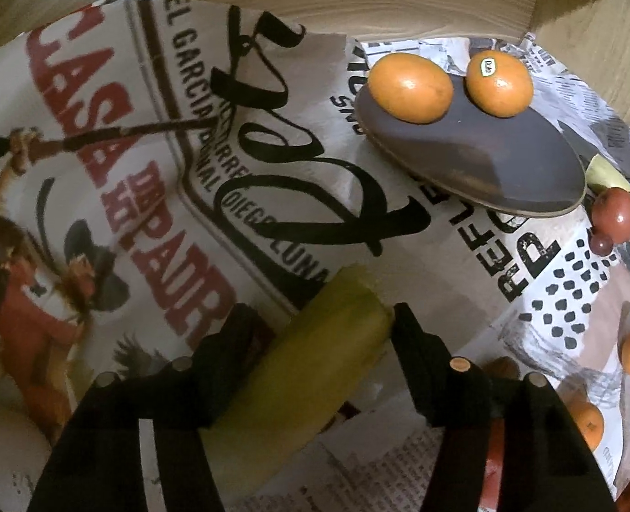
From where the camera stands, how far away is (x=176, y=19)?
0.08 m

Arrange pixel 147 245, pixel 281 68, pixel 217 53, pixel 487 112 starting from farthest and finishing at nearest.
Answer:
pixel 487 112
pixel 281 68
pixel 147 245
pixel 217 53

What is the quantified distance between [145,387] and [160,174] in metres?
0.11

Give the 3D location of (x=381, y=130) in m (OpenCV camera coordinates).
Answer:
(0.044, -0.082, 0.168)

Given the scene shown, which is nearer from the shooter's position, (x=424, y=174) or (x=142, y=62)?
(x=142, y=62)

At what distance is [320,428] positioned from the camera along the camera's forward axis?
0.313 ft

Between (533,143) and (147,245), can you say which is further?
(533,143)

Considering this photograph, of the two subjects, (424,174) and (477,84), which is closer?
(424,174)

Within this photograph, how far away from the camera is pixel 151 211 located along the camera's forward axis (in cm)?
14.0

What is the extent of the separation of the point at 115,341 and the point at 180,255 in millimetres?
63

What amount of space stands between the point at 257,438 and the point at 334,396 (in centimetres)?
3.2

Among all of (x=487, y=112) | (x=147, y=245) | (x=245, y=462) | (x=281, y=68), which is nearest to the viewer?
(x=245, y=462)

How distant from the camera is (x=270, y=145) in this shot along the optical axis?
0.599ft

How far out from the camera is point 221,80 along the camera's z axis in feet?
0.40

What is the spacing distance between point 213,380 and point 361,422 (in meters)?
0.07

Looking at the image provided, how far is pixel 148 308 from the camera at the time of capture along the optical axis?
0.424 feet

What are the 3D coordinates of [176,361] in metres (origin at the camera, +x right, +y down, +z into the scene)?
(-0.045, 0.034, 0.079)

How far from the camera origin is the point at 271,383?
3.64 inches

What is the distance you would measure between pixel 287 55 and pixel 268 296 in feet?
0.52

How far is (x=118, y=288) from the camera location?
0.438 feet

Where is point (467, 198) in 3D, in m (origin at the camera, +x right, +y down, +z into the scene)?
(0.078, -0.028, 0.126)

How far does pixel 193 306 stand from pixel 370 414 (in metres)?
0.10

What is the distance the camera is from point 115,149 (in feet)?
0.35
